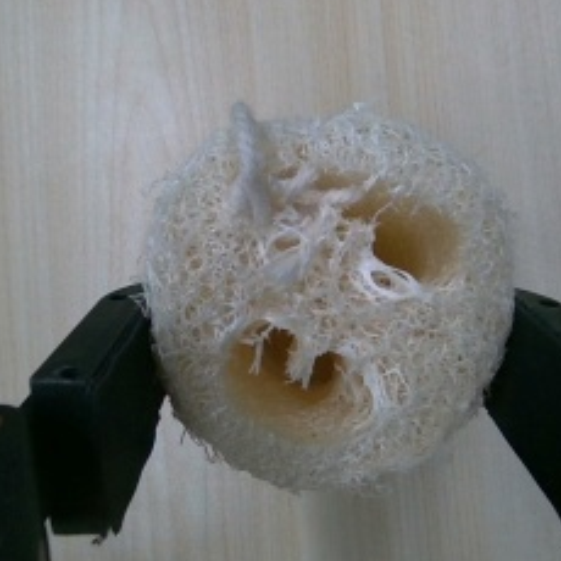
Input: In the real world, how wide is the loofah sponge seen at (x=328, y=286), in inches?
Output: 1.9 inches.
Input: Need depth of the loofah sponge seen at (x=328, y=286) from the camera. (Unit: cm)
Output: 6.9 centimeters.
